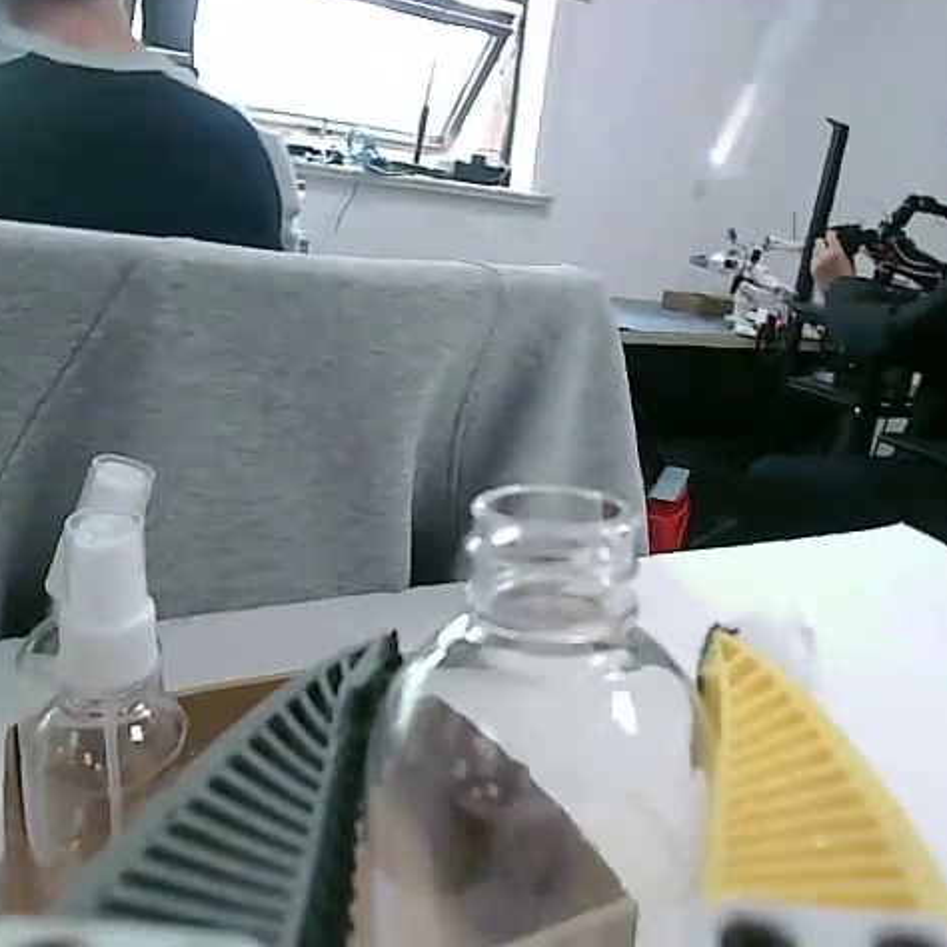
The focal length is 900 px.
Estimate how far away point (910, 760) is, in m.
0.431
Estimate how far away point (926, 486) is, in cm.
174.8
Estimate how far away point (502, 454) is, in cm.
56.8
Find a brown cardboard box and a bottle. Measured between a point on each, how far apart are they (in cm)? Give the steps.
Brown cardboard box: at (620, 918), depth ≈ 9.7 cm
Bottle: at (540, 756), depth ≈ 9.8 cm
Offset across the image ≈ 1.9 cm
Depth offset = 9.8 - 9.7 = 0.1 cm
Straight-line distance = √(offset across the image² + depth offset²) = √(1.9² + 0.1²) = 1.9 cm
